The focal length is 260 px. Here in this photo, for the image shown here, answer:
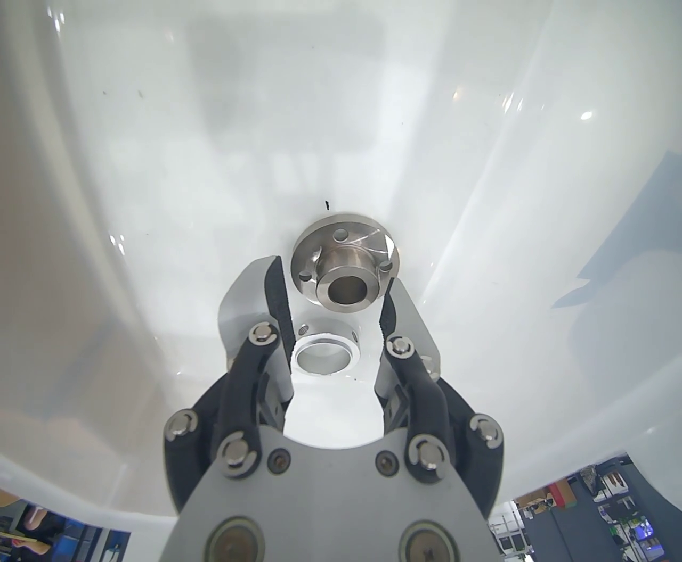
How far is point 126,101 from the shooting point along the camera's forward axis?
9.1 cm

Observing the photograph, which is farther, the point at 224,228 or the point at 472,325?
the point at 472,325

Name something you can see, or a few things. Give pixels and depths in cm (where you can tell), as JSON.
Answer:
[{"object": "silver flanged hub", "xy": [345, 265], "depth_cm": 11.6}, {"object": "clear tray", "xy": [212, 160]}, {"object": "silver ring collar", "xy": [323, 356]}]

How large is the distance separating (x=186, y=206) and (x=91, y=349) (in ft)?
0.316

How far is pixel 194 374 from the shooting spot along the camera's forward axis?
203 mm

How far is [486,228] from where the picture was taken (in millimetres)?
131

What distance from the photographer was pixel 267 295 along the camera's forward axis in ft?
0.329

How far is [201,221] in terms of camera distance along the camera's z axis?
0.122 metres

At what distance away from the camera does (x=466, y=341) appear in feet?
0.618

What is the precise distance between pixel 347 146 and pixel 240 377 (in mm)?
96

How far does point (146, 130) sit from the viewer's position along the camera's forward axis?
3.84 inches

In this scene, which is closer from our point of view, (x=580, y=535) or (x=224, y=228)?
(x=224, y=228)

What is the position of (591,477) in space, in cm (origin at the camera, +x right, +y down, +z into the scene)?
(300.7, 223.6, 259.0)

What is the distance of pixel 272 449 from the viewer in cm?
6.1

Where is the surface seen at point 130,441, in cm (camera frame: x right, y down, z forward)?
(-13.0, 10.1, 15.5)

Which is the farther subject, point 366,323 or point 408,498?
point 366,323

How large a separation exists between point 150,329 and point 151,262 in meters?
0.057

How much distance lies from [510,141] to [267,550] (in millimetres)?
156
